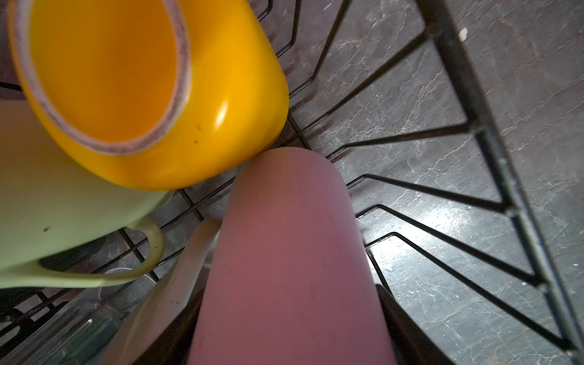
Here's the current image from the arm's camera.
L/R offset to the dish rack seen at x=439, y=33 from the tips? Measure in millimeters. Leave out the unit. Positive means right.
37
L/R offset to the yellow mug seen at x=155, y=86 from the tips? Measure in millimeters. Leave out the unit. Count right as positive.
-37
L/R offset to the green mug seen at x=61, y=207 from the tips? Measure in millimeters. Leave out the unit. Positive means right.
-105
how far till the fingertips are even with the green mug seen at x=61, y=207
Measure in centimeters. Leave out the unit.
1.7
